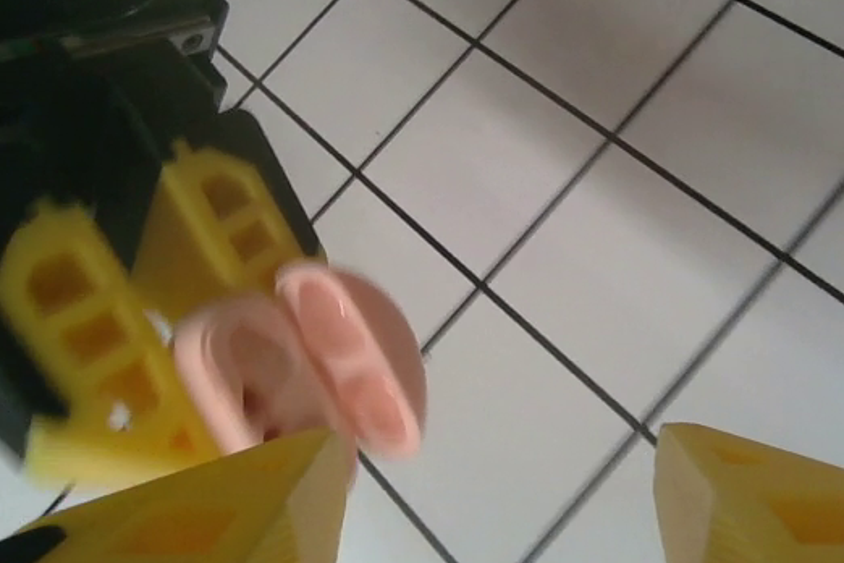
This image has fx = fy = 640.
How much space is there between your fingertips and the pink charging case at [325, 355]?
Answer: 5.6cm.
